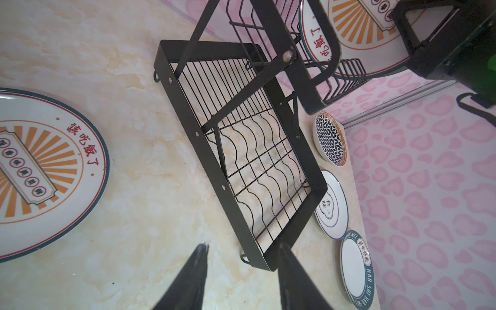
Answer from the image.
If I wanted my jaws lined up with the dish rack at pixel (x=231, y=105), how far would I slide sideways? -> 1.4 centimeters to the left
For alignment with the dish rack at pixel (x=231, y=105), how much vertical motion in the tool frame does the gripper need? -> 4.0 centimeters up
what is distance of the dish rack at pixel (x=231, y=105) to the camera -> About 22.5 centimeters
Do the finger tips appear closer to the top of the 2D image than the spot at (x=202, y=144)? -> No
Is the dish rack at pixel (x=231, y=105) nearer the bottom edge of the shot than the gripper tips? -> No
